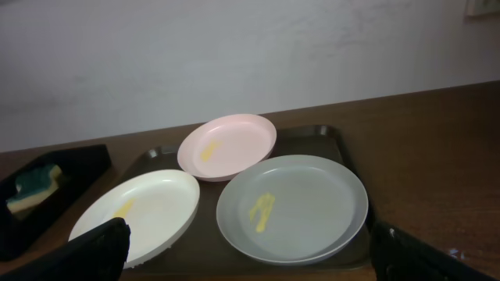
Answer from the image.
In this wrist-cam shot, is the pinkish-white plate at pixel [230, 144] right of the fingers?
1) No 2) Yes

1)

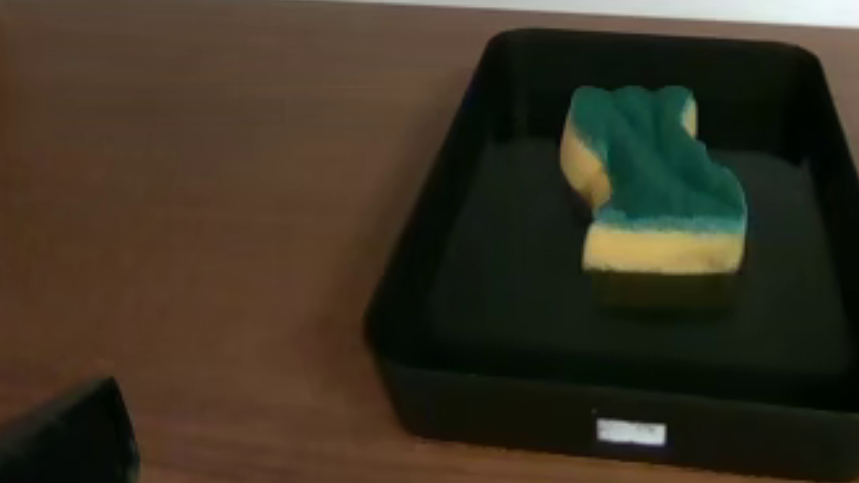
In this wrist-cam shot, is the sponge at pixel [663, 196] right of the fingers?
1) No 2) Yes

2)

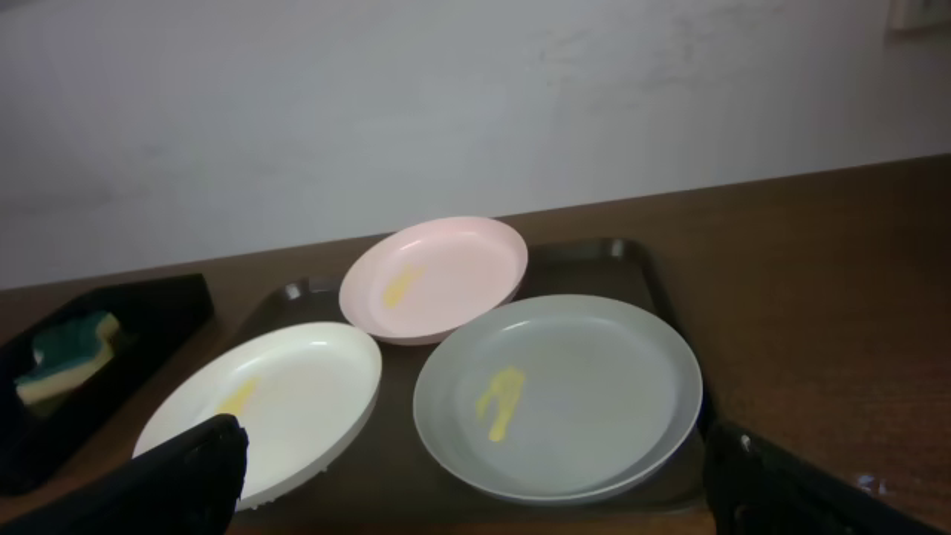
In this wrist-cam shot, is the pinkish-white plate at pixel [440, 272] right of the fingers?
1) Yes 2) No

2)

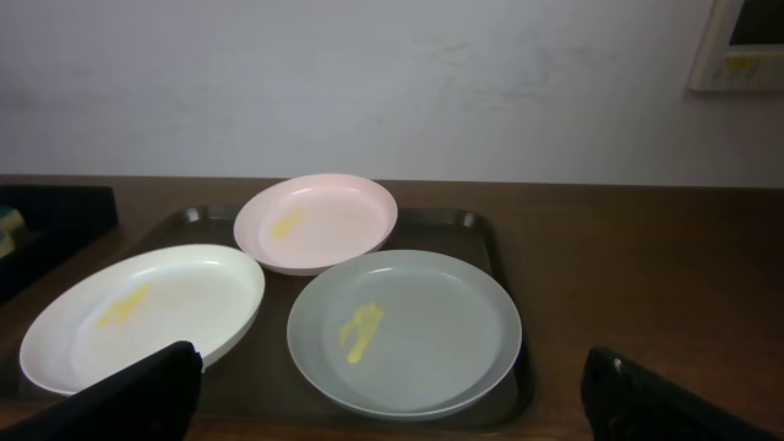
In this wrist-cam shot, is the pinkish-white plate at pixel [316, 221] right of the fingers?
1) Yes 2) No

2)

